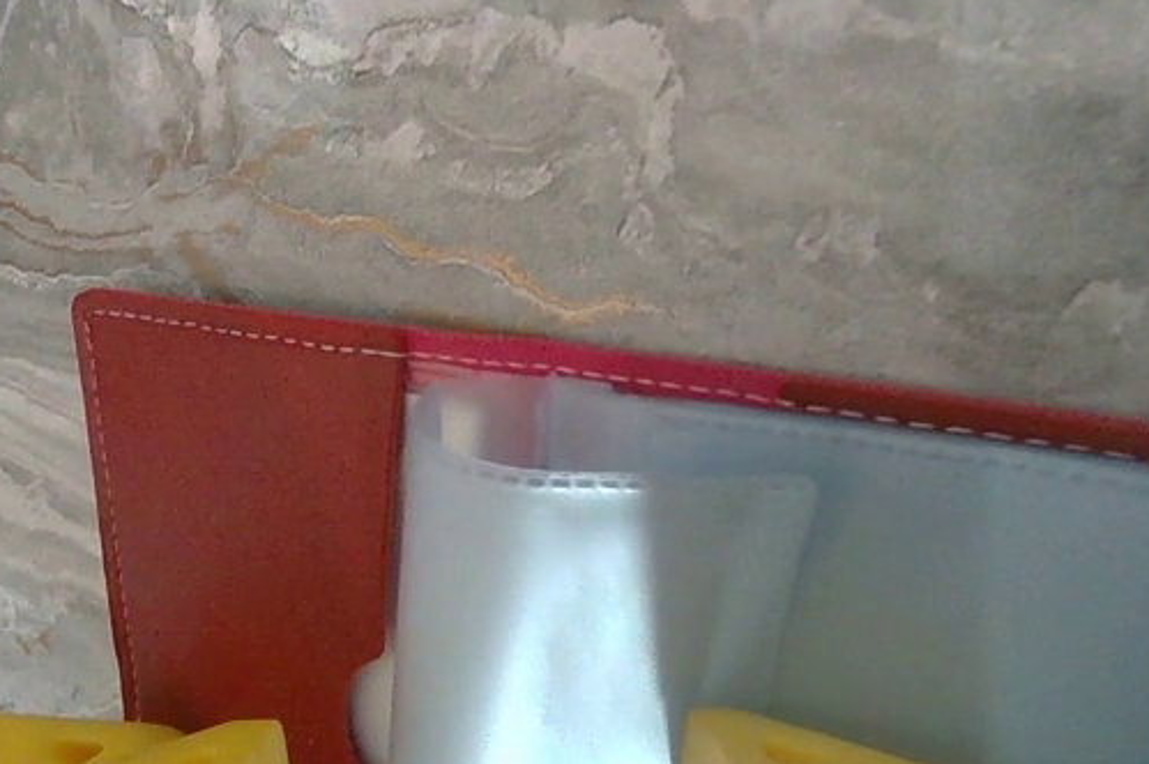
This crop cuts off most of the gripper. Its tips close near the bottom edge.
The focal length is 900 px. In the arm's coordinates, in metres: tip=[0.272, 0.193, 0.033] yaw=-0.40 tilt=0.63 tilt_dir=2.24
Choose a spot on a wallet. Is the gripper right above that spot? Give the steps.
Wallet: at (995, 560)
Spot straight below the gripper: (507, 739)
Offset right in the image ≈ 0.044 m
Offset up in the image ≈ 0.024 m
Image right, in the arm's axes = (cos(yaw), sin(yaw)) = (cos(-0.40), sin(-0.40)) = (0.921, -0.389)
Image up, in the arm's axes = (-sin(yaw), cos(yaw)) = (0.389, 0.921)
Move = offset right * image right + offset up * image up = 0.044 * (0.921, -0.389) + 0.024 * (0.389, 0.921) = (0.050, 0.005) m
Goal = tip + move = (0.272, 0.193) + (0.050, 0.005) = (0.322, 0.198) m
Distance to move = sqrt(0.050^2 + 0.005^2) = 0.050 m
Lined up (within 0.02 m)? 0.050 >= 0.02, so no
